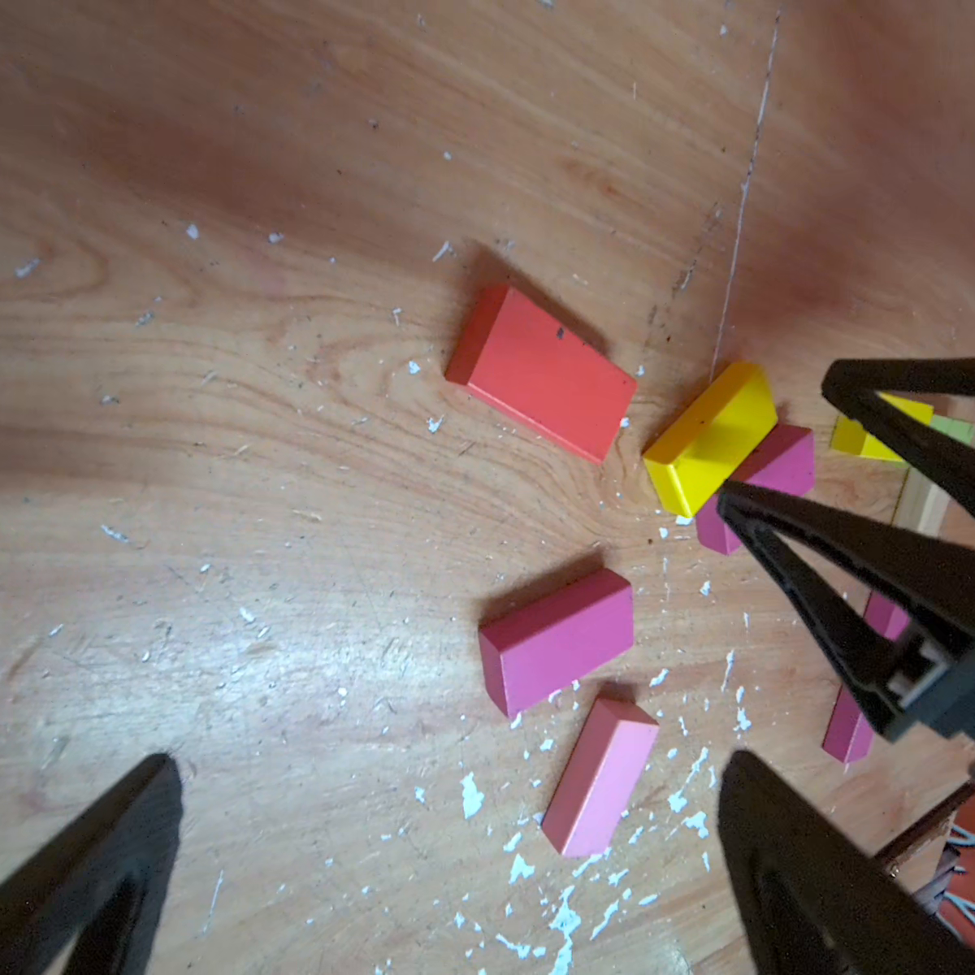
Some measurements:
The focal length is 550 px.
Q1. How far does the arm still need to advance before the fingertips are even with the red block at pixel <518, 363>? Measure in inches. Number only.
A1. 3.6

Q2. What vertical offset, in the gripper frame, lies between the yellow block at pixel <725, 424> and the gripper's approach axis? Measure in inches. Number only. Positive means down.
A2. -0.4

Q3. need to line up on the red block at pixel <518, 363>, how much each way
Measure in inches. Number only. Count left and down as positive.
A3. (-0.8, -1.7)

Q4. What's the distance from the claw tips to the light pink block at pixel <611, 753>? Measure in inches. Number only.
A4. 6.2

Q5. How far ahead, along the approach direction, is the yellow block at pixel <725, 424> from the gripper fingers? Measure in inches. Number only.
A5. 5.1

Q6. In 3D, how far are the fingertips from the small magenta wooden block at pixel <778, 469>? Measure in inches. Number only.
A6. 7.9

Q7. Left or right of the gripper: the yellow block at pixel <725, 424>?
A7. right

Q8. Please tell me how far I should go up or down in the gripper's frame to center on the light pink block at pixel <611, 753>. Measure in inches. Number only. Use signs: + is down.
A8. 4.4

